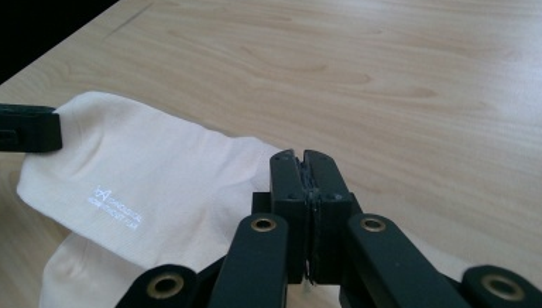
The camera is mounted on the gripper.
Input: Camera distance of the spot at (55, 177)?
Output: I'd say 18.0 cm.
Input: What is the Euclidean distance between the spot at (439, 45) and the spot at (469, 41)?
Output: Approximately 2.3 cm.
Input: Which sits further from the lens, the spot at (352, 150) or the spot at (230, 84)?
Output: Looks like the spot at (230, 84).
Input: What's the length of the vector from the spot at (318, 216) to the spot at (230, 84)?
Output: Roughly 22.6 cm in a straight line.
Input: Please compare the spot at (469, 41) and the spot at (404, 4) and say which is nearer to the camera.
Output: The spot at (469, 41) is closer to the camera.
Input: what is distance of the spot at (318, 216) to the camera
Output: 8.1 cm or so.
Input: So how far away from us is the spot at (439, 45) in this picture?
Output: 25.5 cm, roughly.
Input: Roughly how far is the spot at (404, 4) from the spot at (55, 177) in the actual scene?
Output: approx 32.6 cm
